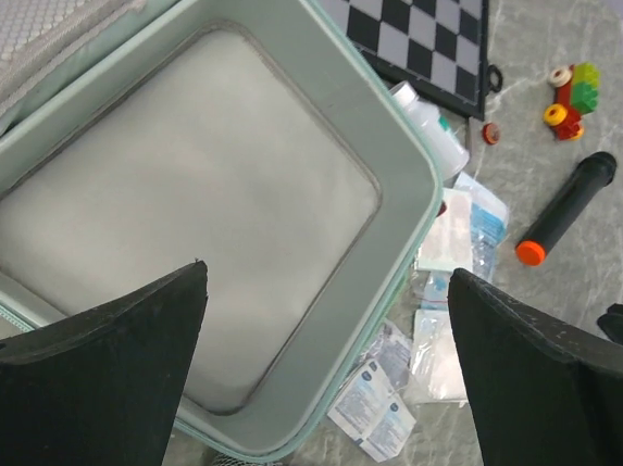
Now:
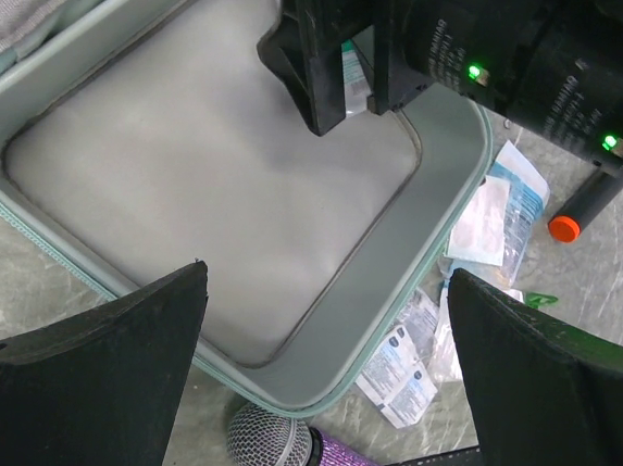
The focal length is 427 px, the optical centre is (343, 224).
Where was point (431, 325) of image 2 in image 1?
[404, 357]
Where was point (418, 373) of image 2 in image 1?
[394, 405]
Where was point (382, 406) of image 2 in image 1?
[360, 441]
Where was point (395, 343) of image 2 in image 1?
[368, 377]
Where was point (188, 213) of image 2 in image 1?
[157, 268]
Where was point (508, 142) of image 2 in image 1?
[463, 173]
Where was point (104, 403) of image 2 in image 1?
on the gripper
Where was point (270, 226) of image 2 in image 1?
[237, 274]
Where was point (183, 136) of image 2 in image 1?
[149, 196]
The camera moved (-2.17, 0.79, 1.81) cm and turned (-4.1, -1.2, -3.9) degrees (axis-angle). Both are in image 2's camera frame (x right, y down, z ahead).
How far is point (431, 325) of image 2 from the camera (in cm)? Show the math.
Same point in image 1: (404, 357)
Lens distortion: small
Corrected for the turn = (404, 357) rotated by (4.1, 1.2, 3.9) degrees = (404, 329)
Shift in x = 404 - 431 = -27 px
Pixels from centre = 404 - 343 = 61 px
Depth = (focal length · move right - pixels from centre · move ahead) / shift = (427 · (-2.17) - 61 · 1.81) / (-27) = (-926.59 - 110.41) / (-27) = -1037 / (-27) = 38.4 cm
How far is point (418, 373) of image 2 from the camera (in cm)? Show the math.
Same point in image 1: (394, 405)
Lens distortion: small
Corrected for the turn = (394, 405) rotated by (4.1, 1.2, 3.9) degrees = (390, 374)
Shift in x = 390 - 418 = -28 px
Pixels from centre = 390 - 343 = 47 px
Depth = (focal length · move right - pixels from centre · move ahead) / shift = (427 · (-2.17) - 47 · 1.81) / (-28) = (-926.59 - 85.07) / (-28) = -1011.66 / (-28) = 36.1 cm
